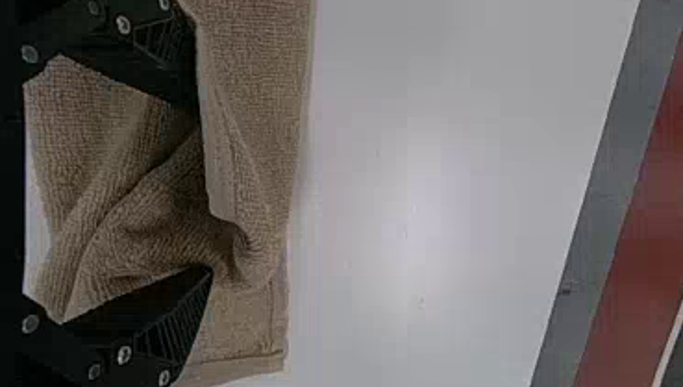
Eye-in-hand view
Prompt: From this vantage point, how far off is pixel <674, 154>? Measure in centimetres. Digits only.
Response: 181.9

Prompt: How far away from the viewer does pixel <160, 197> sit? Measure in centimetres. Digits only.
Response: 21.5

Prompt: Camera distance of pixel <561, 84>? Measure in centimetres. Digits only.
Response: 31.2

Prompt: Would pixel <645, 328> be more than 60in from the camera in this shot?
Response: yep

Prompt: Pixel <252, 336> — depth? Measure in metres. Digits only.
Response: 0.264

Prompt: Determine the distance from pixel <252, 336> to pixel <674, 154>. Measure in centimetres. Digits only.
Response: 228.3

